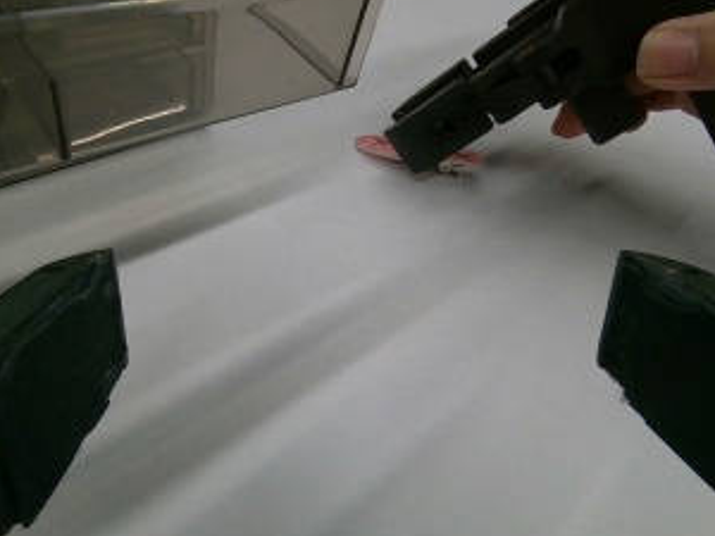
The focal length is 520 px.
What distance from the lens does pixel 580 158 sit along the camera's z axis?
28.2 cm

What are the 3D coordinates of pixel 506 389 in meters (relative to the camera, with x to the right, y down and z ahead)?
(0.048, 0.039, 0.170)

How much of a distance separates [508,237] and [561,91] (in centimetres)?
7.0

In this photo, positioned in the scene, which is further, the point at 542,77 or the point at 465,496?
the point at 542,77

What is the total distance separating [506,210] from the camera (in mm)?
234

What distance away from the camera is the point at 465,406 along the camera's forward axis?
0.533 ft

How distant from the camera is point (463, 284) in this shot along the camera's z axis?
0.646ft

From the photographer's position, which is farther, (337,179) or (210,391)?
(337,179)

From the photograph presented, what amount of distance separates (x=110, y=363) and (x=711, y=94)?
0.710 feet

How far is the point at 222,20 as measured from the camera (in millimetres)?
100

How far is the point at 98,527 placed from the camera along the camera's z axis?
11.5cm

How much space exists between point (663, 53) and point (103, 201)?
0.183 meters

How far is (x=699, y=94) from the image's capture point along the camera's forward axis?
0.642 feet

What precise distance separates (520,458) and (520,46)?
135mm

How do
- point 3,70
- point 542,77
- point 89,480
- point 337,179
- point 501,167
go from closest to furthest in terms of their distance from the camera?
point 3,70 → point 89,480 → point 542,77 → point 337,179 → point 501,167

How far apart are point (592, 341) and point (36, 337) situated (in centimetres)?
18.2

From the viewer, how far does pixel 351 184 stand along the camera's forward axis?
0.219 meters

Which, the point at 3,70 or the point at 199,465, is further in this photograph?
the point at 199,465

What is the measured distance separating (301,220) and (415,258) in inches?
1.81

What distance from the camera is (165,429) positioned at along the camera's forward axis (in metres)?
0.133

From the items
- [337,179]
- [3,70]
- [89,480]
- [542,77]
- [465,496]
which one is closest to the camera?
[3,70]

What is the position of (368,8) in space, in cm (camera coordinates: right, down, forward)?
(0.2, -6.3, 12.5)

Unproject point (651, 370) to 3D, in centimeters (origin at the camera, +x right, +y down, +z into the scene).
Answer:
(4.7, 1.6, 8.5)
